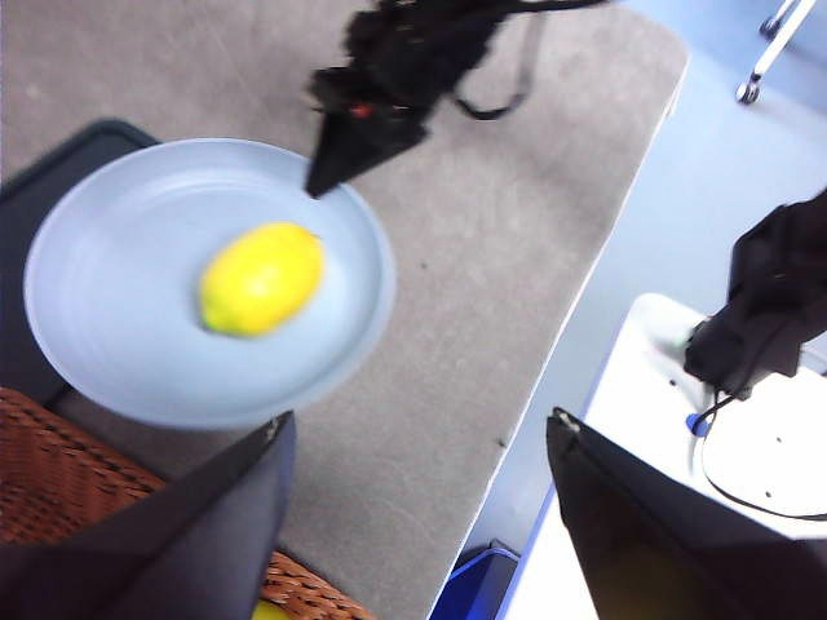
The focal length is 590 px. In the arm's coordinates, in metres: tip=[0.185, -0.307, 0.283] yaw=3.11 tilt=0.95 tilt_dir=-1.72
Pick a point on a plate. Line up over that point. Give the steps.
Plate: at (118, 297)
Spot straight below the gripper: (355, 601)
Gap right in the picture ≈ -0.163 m
Gap up in the picture ≈ 0.163 m
Picture right, in the arm's axes = (cos(yaw), sin(yaw)) = (cos(3.11), sin(3.11)) = (-1.000, 0.032)
Picture up, in the arm's axes = (-sin(yaw), cos(yaw)) = (-0.032, -1.000)
Move = gap right × picture right + gap up × picture up = -0.163 × (-1.000, 0.032) + 0.163 × (-0.032, -1.000) = (0.158, -0.168) m
Goal = tip + move = (0.185, -0.307) + (0.158, -0.168) = (0.343, -0.475) m
Distance to move = √(0.158² + (-0.168)²) = 0.231 m
Lined up before the move (within 0.02 m)? 0.231 ≥ 0.02, so no
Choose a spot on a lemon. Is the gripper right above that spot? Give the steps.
Lemon: at (261, 277)
Spot straight below the gripper: (355, 601)
Gap right in the picture ≈ -0.073 m
Gap up in the picture ≈ 0.169 m
Picture right, in the arm's axes = (cos(yaw), sin(yaw)) = (cos(3.11), sin(3.11)) = (-1.000, 0.032)
Picture up, in the arm's axes = (-sin(yaw), cos(yaw)) = (-0.032, -1.000)
Move = gap right × picture right + gap up × picture up = -0.073 × (-1.000, 0.032) + 0.169 × (-0.032, -1.000) = (0.068, -0.171) m
Goal = tip + move = (0.185, -0.307) + (0.068, -0.171) = (0.253, -0.478) m
Distance to move = √(0.068² + (-0.171)²) = 0.184 m
Lined up (within 0.02 m)? 0.184 ≥ 0.02, so no
